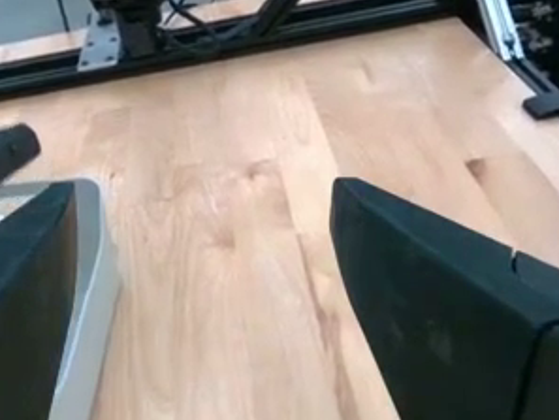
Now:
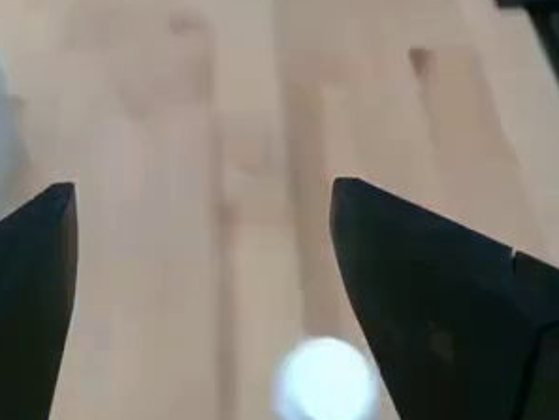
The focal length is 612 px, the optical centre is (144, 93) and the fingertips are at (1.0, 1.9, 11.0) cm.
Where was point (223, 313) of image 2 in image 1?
[342, 401]
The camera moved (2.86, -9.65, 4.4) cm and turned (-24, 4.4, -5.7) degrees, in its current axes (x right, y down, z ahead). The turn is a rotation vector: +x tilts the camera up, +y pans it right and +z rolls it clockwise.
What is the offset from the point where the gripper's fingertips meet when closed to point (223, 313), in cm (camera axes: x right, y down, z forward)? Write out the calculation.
Match in image 1: (342, 401)
Lens distortion: small
Corrected for the turn = (342, 401) rotated by (24, -4.4, 5.7) degrees = (257, 133)
Parallax in y = 133 − 313 = -180 px
Pixels from centre = 133 − 93 = 40 px
Depth = (focal length × move down − pixels from centre × move ahead) / parallax = (612 × (-9.65) − 40 × 4.4) / (-180) = (-5905.8 − 176) / (-180) = -6081.8 / (-180) = 33.8 cm
Right of the camera = (x − centre x) × depth / focal length = (223 − 144) × 33.8 / 612 = 4.4 cm
Down from the camera = (y − centre y) × depth / focal length = (313 − 93) × 33.8 / 612 = 12.2 cm
From the fingertips = (right, down, depth) − fingertips = (4.4, 12.2, 33.8) − (1.0, 1.9, 11.0) = (3.4, 10.3, 22.8) cm
If I closed now, would that point be between the fingertips? no
